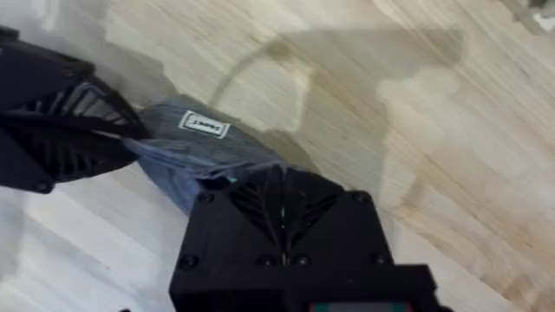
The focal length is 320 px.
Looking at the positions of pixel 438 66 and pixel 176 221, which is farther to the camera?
pixel 176 221

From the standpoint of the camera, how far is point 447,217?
30.7 cm

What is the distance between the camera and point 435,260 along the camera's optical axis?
31.8 cm

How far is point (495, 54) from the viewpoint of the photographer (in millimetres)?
270

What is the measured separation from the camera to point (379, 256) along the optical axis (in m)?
0.12

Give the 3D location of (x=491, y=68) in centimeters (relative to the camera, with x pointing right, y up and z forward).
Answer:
(18.1, 7.1, 27.3)

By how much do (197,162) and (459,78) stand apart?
23.2 centimetres

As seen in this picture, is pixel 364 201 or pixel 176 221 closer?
pixel 364 201

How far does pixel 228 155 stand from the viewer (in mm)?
221

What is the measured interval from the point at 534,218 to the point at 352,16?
0.26 meters

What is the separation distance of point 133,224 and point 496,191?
35.9 centimetres

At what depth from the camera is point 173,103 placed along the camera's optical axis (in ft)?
0.90

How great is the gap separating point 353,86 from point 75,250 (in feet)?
1.09

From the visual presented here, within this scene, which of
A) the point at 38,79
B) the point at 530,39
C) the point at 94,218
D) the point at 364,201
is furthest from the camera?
the point at 94,218

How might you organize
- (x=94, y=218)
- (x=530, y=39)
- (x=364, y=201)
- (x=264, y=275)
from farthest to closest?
(x=94, y=218)
(x=530, y=39)
(x=364, y=201)
(x=264, y=275)

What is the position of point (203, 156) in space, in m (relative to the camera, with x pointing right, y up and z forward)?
(-0.054, -0.003, 0.218)

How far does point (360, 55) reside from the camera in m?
0.28

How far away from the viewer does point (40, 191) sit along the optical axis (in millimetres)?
206

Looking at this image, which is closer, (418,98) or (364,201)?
(364,201)

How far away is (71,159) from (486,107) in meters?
0.33

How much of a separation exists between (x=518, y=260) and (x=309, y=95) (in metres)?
0.26

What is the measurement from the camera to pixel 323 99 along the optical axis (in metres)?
0.29

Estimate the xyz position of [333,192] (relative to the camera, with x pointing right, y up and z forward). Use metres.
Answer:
(0.028, -0.022, 0.172)
